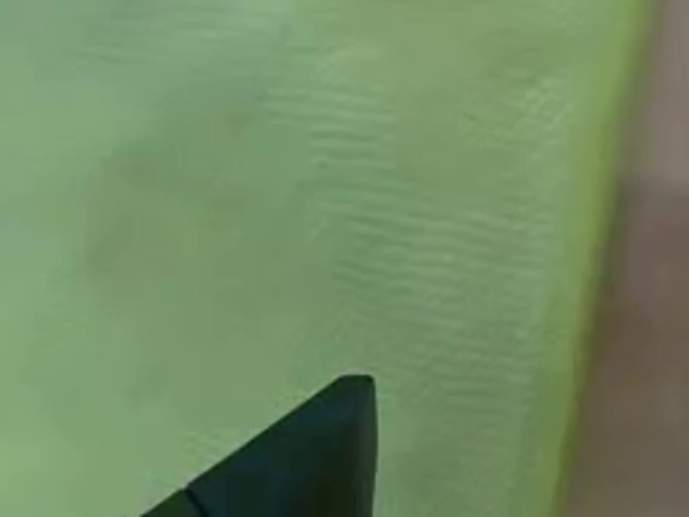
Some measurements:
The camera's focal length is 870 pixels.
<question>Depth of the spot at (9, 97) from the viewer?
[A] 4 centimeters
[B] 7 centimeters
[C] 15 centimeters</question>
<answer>C</answer>
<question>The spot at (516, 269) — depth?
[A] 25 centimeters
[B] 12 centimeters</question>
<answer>B</answer>
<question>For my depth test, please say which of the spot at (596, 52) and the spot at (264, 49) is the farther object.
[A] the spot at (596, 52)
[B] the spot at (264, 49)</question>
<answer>B</answer>
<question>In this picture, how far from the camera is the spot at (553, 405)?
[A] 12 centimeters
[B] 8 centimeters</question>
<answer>A</answer>
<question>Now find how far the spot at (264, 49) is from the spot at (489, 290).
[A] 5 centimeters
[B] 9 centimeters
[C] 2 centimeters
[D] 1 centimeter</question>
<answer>A</answer>
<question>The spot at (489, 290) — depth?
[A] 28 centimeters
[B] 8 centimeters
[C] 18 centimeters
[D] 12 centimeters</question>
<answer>D</answer>
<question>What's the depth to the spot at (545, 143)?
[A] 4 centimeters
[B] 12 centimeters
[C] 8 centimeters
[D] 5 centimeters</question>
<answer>B</answer>
